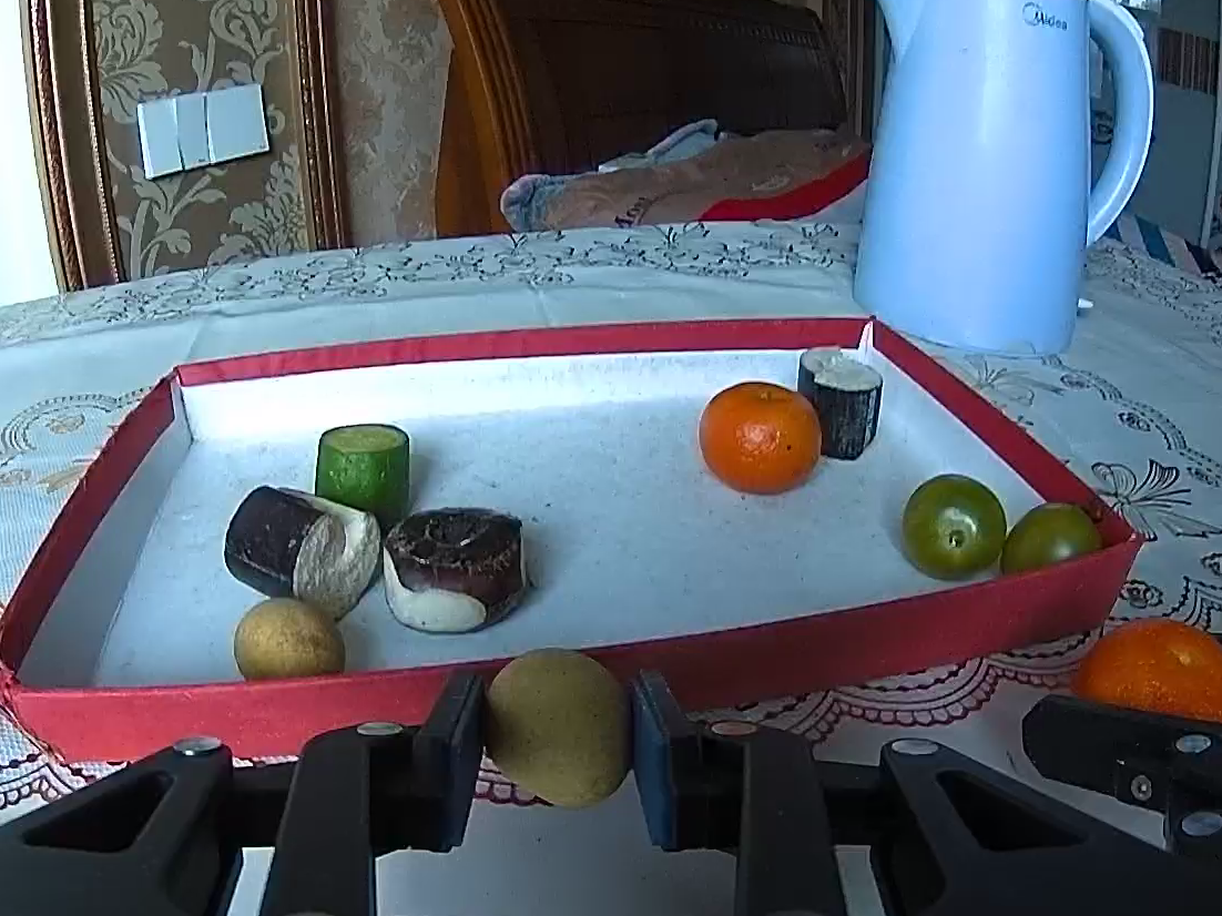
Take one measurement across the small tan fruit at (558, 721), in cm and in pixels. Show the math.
Real size ≈ 2.8 cm
Edges: (558, 649), (558, 806)
Size in the image = 806 − 649 = 157 px
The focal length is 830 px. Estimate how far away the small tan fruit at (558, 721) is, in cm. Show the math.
Distance = focal length × real size ÷ size in the image = 830 × 2.8 ÷ 157 = 14.8 cm
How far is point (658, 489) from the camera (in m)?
0.296
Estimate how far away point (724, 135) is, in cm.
172.4
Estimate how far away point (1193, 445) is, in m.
0.327
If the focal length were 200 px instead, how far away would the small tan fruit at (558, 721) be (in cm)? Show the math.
Distance = focal length × real size ÷ size in the image = 200 × 2.8 ÷ 157 = 3.6 cm
